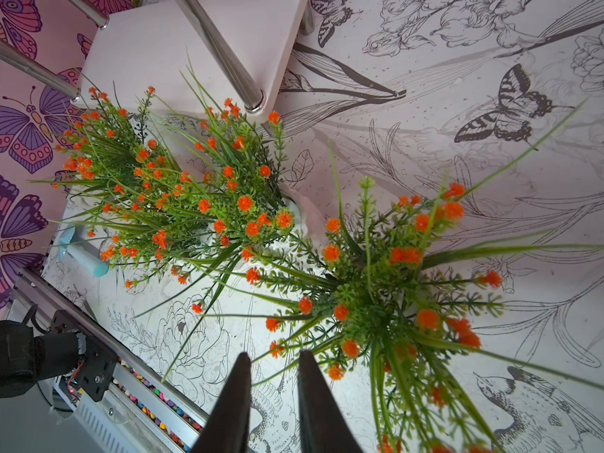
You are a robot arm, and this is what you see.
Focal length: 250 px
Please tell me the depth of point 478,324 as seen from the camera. 254 millimetres
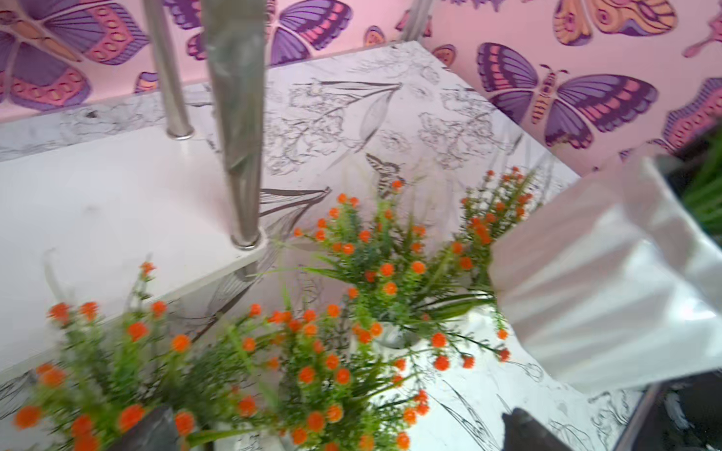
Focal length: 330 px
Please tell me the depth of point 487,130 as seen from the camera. 669 millimetres
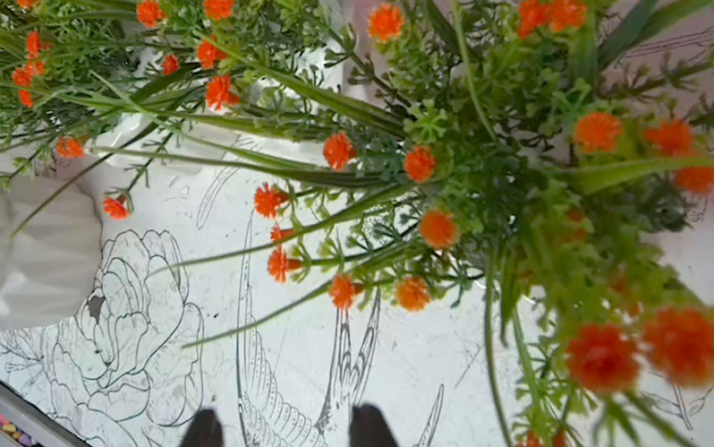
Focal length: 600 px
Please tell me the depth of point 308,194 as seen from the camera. 163 millimetres
